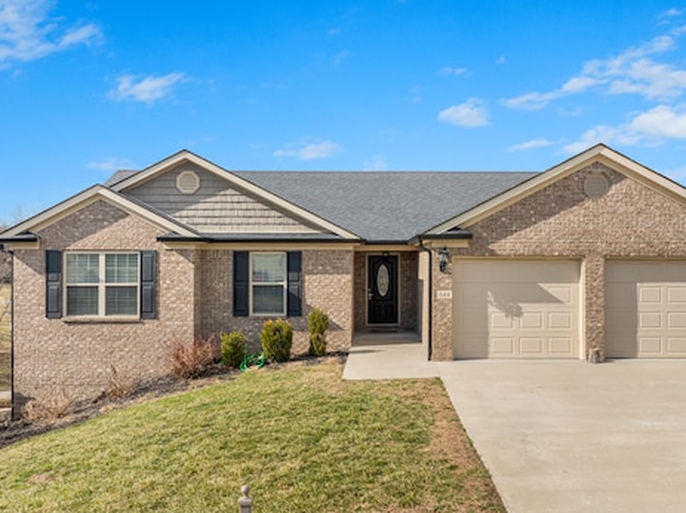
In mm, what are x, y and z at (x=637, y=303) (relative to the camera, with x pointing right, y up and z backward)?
(6960, -1104, -12989)

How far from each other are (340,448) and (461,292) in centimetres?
638

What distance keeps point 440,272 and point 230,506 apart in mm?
7926

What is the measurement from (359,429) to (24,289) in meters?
10.2

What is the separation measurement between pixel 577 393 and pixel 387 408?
12.0 ft

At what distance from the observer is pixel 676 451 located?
24.0 feet

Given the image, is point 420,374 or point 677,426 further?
point 420,374

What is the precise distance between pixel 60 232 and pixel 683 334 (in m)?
15.1

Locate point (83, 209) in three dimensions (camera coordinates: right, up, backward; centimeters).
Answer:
(-618, 112, -1438)

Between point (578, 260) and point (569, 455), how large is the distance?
6.76 metres

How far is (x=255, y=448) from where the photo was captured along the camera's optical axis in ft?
26.3

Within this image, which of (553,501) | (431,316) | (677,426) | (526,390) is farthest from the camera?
(431,316)

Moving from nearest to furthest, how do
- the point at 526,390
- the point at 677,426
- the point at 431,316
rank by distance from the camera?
the point at 677,426
the point at 526,390
the point at 431,316

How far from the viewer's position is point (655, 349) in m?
13.0

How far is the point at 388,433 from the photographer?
8166 millimetres

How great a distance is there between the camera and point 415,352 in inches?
557

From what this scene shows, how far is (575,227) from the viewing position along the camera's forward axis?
506 inches

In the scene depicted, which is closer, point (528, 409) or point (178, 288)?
point (528, 409)

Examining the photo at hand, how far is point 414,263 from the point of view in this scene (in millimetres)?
17359

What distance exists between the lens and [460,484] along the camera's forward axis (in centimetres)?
638

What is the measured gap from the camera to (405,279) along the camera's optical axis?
17.5 metres

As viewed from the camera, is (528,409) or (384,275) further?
(384,275)

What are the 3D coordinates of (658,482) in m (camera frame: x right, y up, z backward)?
(3.65, -2.62, -6.34)
